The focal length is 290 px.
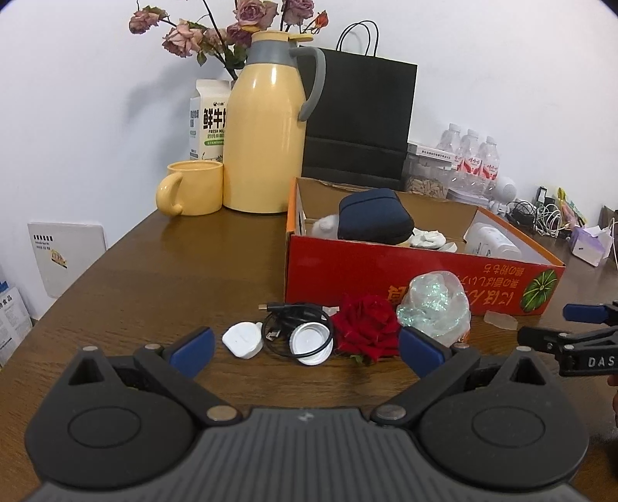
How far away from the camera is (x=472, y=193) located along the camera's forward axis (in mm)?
632

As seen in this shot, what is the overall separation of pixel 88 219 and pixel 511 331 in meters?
1.050

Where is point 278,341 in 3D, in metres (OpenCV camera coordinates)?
(-0.022, 0.064, 0.213)

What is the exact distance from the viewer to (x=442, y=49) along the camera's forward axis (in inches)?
21.50

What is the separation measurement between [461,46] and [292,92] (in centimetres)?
55.3

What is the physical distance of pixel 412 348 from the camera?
0.394 feet

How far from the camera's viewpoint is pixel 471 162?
0.638m

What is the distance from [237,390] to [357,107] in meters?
0.558

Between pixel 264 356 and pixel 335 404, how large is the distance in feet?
0.205

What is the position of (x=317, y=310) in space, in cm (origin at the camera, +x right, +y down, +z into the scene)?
(0.7, 3.9, 21.3)

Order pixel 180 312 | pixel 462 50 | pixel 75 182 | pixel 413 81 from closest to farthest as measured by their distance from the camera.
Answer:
pixel 180 312, pixel 413 81, pixel 462 50, pixel 75 182

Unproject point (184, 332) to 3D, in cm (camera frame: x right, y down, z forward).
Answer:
(-9.7, 5.9, 20.9)

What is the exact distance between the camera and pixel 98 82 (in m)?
0.538

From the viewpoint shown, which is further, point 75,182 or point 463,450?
point 75,182

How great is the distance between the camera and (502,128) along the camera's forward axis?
0.637 m

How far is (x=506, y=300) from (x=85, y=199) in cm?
103.0

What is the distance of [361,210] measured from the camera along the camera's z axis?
0.905 feet

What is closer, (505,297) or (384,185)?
(505,297)

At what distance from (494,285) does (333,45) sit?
2.076ft

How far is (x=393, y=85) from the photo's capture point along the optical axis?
503 mm

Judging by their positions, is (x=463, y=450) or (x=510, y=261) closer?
(x=463, y=450)

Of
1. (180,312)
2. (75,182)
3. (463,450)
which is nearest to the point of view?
(463,450)

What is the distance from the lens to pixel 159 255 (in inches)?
12.37
